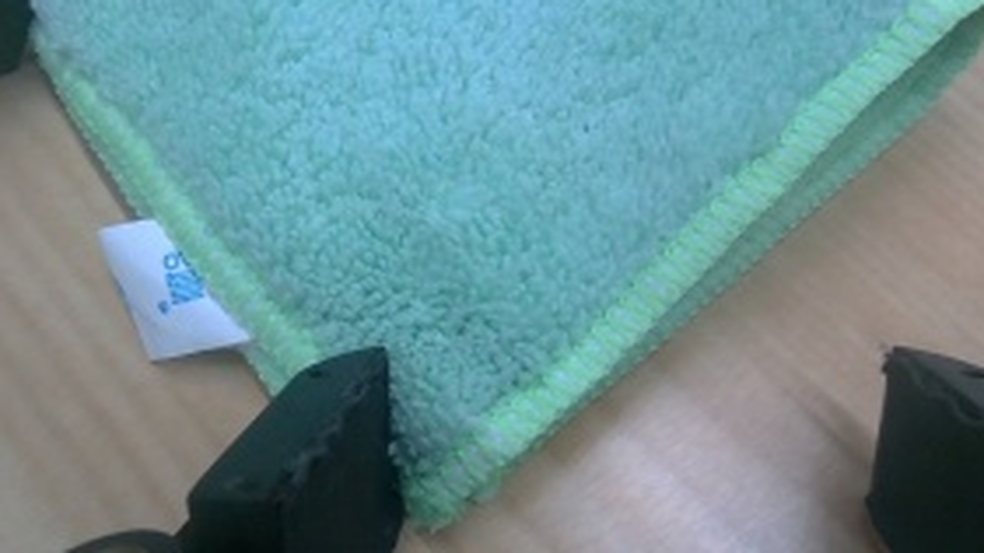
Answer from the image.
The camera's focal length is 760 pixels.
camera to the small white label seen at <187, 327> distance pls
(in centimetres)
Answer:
approximately 11.2 centimetres
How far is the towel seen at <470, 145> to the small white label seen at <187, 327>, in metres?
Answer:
approximately 0.050 metres
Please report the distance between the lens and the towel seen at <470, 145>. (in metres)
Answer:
approximately 0.112 metres
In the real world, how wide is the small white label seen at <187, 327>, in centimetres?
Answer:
approximately 1.1 centimetres
